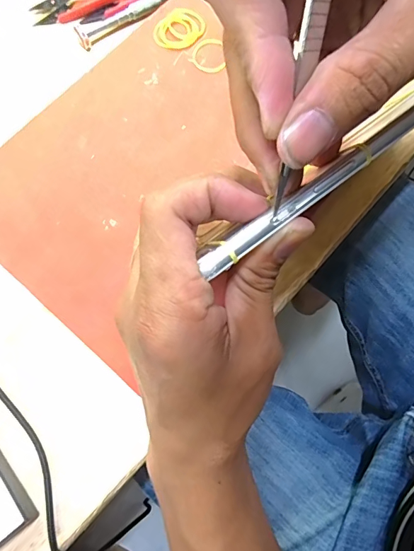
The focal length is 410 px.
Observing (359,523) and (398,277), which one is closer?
(359,523)

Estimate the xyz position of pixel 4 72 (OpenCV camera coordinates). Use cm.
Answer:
(-15.7, -15.8, 32.5)

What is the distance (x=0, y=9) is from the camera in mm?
333

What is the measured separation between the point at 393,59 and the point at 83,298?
20.7 cm

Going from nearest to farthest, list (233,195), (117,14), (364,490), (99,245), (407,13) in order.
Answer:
1. (407,13)
2. (233,195)
3. (99,245)
4. (117,14)
5. (364,490)

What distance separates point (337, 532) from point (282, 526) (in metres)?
0.051

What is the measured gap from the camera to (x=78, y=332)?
25.5cm

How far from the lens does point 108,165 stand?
28.5 centimetres

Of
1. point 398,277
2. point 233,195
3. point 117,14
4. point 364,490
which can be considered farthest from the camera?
point 398,277

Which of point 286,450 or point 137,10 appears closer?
point 137,10

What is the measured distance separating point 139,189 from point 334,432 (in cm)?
35.3

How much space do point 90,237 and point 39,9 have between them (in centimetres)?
19.9

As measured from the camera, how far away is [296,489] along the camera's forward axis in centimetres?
34.8

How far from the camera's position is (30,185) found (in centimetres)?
28.1

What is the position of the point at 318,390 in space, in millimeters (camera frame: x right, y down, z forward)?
(257, 265, 946)

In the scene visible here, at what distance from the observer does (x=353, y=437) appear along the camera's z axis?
1.448 ft

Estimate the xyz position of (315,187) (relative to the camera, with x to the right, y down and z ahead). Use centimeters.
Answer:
(4.1, -3.3, 15.4)

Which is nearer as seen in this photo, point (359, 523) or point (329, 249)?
point (329, 249)

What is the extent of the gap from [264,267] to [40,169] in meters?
0.195

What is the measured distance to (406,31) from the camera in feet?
0.366

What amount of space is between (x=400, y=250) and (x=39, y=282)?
331mm

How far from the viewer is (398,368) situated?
431 mm

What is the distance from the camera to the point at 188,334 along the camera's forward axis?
0.143 metres
